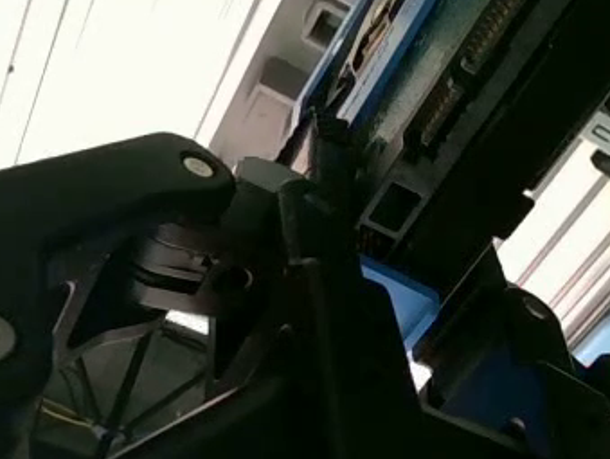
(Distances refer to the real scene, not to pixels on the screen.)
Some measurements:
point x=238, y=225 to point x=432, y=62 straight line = 2 inches
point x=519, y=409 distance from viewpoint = 4 inches
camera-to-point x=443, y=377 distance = 5 inches
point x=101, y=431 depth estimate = 58 inches
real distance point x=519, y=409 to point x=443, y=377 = 1 inch
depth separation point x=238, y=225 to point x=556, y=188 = 18 inches
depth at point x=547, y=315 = 5 inches
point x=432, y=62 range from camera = 5 inches
